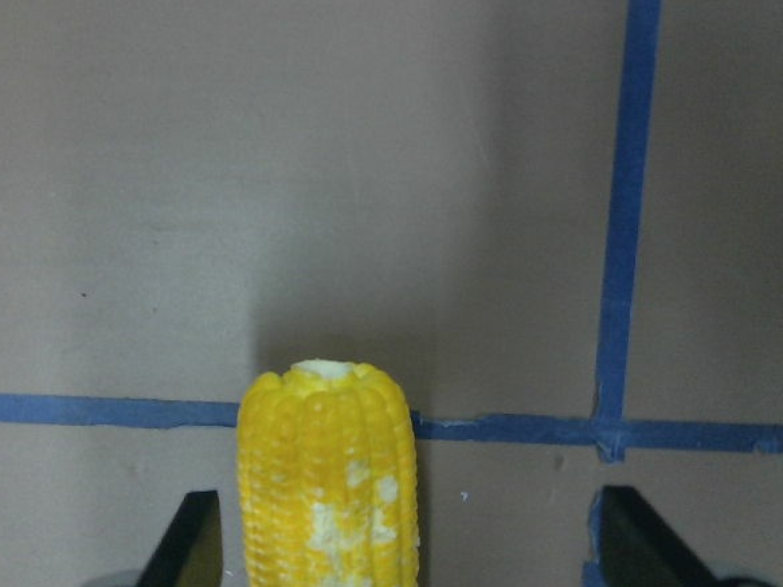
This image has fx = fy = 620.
To line up with the corn, the gripper must shift left.
The vertical component of the corn's offset from the gripper axis, in the wrist image, is 0.7 inches up.
